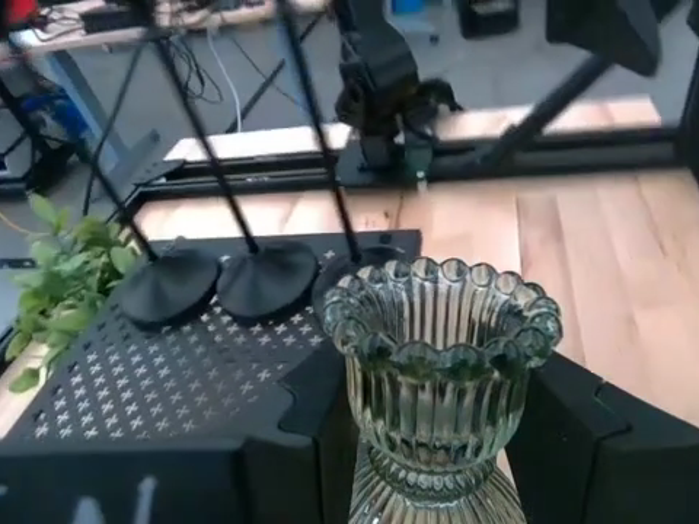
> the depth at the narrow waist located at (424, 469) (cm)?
Close to 7.7 cm.
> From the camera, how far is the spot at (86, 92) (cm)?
Around 259.3 cm.
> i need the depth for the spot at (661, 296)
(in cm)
39.6 cm from the camera.
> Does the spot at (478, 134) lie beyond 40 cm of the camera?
Yes
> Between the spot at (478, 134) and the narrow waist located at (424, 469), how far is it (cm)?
approx 61.9 cm
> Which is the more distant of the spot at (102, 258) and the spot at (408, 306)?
The spot at (102, 258), by depth.
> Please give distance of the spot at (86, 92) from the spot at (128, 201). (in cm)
It comes to 232.2 cm.
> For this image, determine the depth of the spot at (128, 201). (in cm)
The depth is 69.9 cm.
